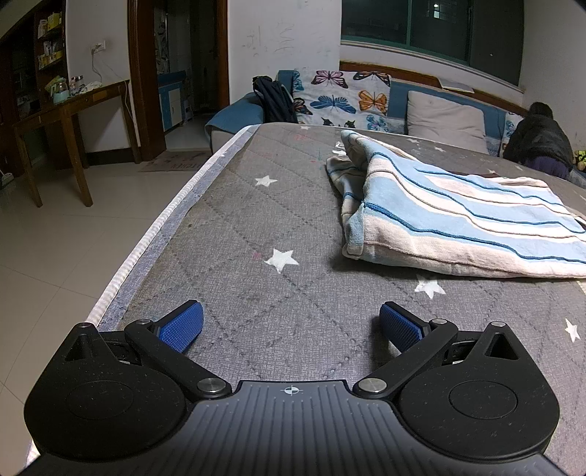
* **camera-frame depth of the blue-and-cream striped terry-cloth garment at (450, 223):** 18.8 centimeters
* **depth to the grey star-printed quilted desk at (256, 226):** 22.2 centimeters
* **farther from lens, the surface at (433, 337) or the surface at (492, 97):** The surface at (492, 97)
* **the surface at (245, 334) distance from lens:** 14.3 centimeters
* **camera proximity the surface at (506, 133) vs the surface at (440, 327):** The surface at (440, 327)
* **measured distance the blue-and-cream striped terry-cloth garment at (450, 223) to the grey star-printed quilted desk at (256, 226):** 15.6 centimeters
